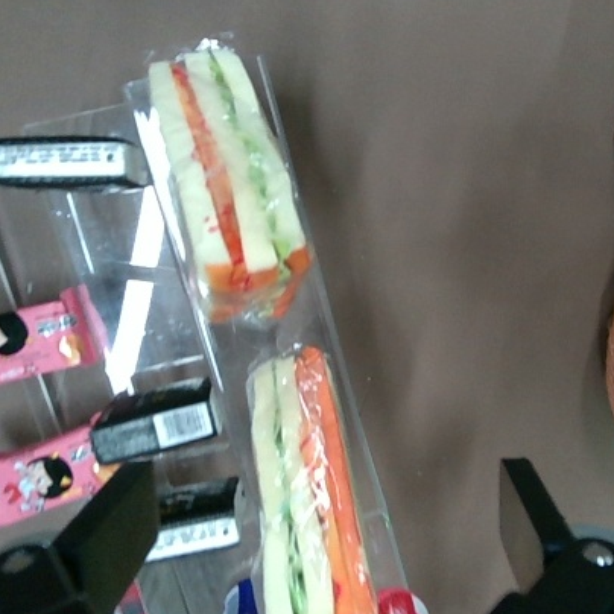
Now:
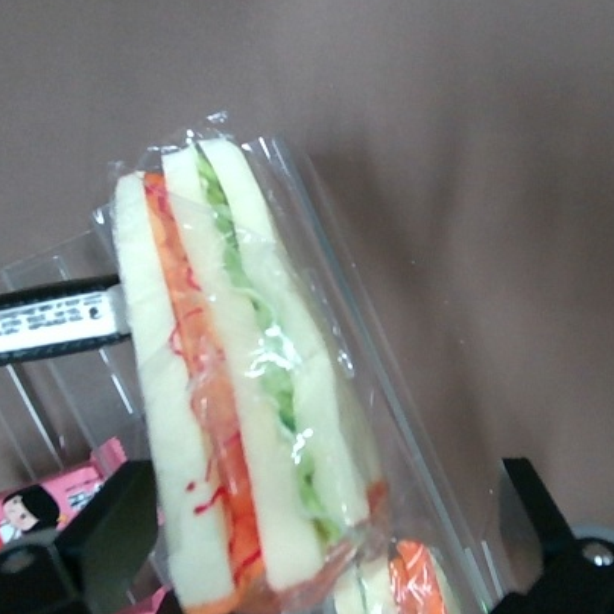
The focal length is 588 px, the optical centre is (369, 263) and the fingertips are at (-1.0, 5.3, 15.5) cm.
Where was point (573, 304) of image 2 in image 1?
[448, 240]
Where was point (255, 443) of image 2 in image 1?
[244, 205]
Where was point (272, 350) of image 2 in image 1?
[256, 163]
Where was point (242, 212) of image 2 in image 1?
[239, 92]
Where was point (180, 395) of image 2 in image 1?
[199, 179]
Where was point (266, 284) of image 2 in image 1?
[253, 133]
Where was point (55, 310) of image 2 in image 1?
[81, 151]
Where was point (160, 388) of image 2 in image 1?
[186, 175]
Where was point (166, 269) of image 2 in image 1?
[188, 116]
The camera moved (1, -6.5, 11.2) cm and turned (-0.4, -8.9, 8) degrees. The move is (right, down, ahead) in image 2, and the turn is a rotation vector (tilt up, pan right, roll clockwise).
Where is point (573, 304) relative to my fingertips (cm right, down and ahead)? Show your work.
In image 1: (448, 240)
Lens distortion: small
Without the rotation = (448, 240) rotated by (0.4, 8.9, -8) degrees = (539, 217)
Shift in y = 217 - 304 = -87 px
Pixels from centre = 217 - 263 = -46 px
Depth = (focal length * move down - pixels from centre * move ahead) / shift = (588 * (-6.5) - (-46) * 11.2) / (-87) = (-3822 - (-515.2)) / (-87) = -3306.8 / (-87) = 38.0 cm
Right of the camera = (x - centre x) * depth / focal length = (573 - 369) * 38.0 / 588 = 13.2 cm
Down from the camera = (y - centre y) * depth / focal length = (304 - 263) * 38.0 / 588 = 2.6 cm
Offset = (right, down, depth) - fingertips = (13.2, 2.6, 38.0) - (-1.0, 5.3, 15.5) = (14.2, -2.7, 22.5) cm
Between the fingers? no
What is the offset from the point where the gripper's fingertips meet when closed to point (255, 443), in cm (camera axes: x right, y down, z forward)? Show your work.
In image 1: (244, 205)
Lens distortion: small
Without the rotation = (244, 205) rotated by (0.4, 8.9, -8) degrees = (330, 213)
Shift in y = 213 - 443 = -230 px
Pixels from centre = 213 - 263 = -50 px
Depth = (focal length * move down - pixels from centre * move ahead) / shift = (588 * (-6.5) - (-50) * 11.2) / (-230) = (-3822 - (-560)) / (-230) = -3262 / (-230) = 14.2 cm
Right of the camera = (x - centre x) * depth / focal length = (255 - 369) * 14.2 / 588 = -2.8 cm
Down from the camera = (y - centre y) * depth / focal length = (443 - 263) * 14.2 / 588 = 4.3 cm
Offset = (right, down, depth) - fingertips = (-2.8, 4.3, 14.2) - (-1.0, 5.3, 15.5) = (-1.8, -1.0, -1.3) cm
Between the fingers? maybe
